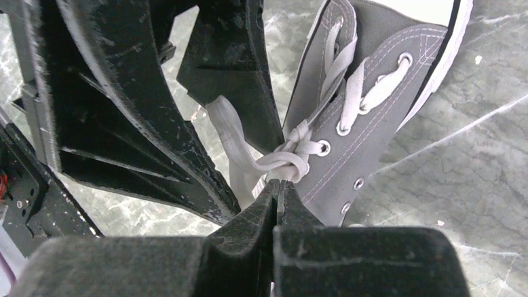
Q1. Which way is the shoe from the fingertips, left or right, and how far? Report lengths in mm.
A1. 56 millimetres right.

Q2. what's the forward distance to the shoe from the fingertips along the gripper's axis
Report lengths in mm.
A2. Something like 70 millimetres.

